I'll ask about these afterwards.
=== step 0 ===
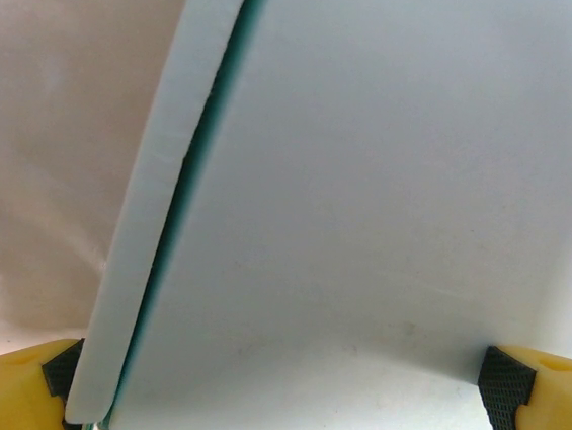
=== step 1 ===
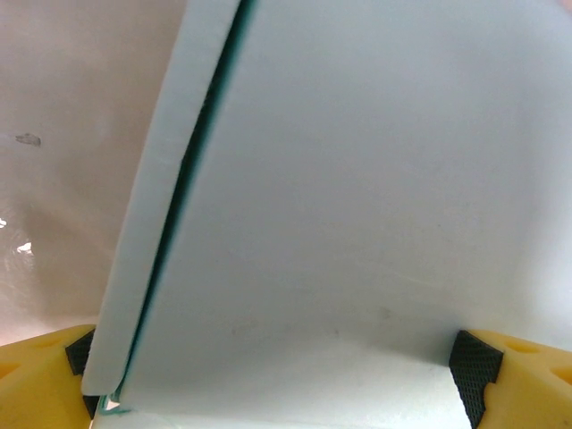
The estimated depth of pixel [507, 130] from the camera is 87 millimeters.
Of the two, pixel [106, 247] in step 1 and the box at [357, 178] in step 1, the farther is pixel [106, 247] in step 1.
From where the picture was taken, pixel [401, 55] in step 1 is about 75 millimeters away.
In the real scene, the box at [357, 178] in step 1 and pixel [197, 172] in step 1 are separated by 34 millimeters, point to point.
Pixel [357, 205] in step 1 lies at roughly 78 millimeters from the camera.
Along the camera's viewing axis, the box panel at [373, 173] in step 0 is 80 millimeters out.
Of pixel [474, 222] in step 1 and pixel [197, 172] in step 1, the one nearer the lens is pixel [197, 172] in step 1.
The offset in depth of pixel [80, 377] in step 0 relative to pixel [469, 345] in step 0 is -23 millimeters.
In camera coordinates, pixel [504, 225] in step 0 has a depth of 91 millimeters.
